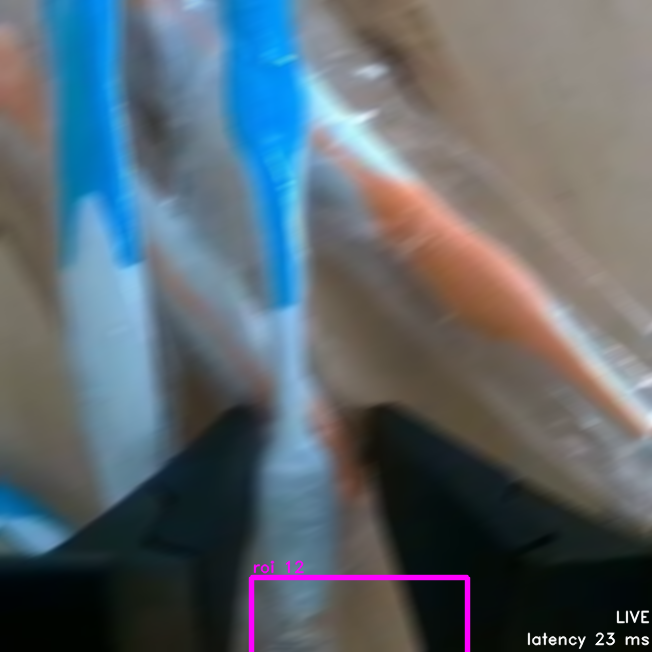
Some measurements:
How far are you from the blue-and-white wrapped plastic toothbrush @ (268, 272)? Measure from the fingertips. 33 millimetres
